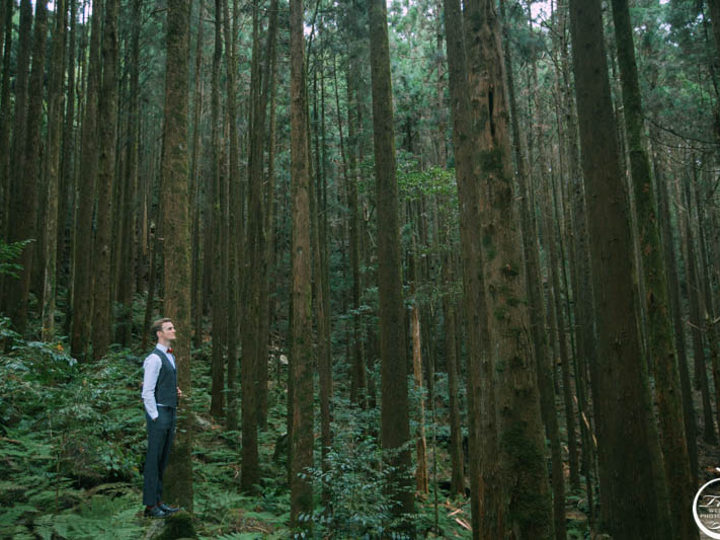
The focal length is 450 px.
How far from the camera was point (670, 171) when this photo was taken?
19718mm

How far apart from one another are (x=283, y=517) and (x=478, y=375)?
3742 mm

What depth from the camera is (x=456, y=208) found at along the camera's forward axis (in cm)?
1339

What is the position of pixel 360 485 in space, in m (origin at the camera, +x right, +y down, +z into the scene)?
(0.00, 2.62, 5.46)

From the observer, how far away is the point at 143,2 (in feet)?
44.1

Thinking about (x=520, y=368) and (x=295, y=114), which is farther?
(x=295, y=114)

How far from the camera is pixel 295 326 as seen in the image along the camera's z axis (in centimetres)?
613

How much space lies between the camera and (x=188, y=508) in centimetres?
506

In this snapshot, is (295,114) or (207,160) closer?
(295,114)

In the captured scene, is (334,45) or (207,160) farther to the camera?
(207,160)

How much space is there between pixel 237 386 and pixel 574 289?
37.2ft

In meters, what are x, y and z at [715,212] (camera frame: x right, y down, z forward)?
(16.28, -2.64, 20.99)

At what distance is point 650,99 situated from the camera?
16.0 metres

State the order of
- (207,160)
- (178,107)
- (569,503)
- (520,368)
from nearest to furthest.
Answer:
(520,368) < (178,107) < (569,503) < (207,160)

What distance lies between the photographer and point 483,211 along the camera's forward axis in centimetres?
349

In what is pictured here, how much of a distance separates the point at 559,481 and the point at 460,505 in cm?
348

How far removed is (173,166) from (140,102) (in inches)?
610

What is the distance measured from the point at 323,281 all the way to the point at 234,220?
3853mm

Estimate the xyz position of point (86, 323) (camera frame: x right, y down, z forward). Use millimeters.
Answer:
(-5682, 1116, 9202)

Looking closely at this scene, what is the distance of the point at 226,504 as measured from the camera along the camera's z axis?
6.05 meters

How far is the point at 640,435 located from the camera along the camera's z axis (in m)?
4.47

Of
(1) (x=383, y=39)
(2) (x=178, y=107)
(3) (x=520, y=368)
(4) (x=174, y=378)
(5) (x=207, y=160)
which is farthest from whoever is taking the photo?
(5) (x=207, y=160)

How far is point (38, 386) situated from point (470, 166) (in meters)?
6.08
